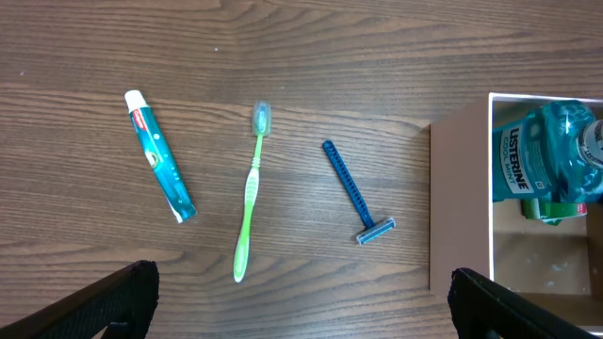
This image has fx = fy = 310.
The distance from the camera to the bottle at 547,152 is 215 millimetres.
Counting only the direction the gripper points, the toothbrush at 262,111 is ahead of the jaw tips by 237 millimetres.
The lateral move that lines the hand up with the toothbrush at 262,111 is 41 millimetres left.
